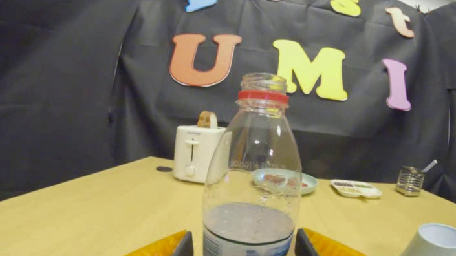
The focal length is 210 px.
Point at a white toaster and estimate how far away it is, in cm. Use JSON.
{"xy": [196, 151], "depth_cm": 54.1}
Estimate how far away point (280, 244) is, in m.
0.114
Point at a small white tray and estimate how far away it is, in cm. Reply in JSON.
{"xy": [356, 189], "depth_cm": 57.3}
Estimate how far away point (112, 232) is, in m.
0.242
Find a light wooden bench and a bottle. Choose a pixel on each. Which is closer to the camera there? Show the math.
Light wooden bench: at (82, 221), depth ≈ 24.4 cm
Bottle: at (249, 202), depth ≈ 11.3 cm
Compare the depths: 11.3 < 24.4
Closer: bottle
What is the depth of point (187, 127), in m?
0.558
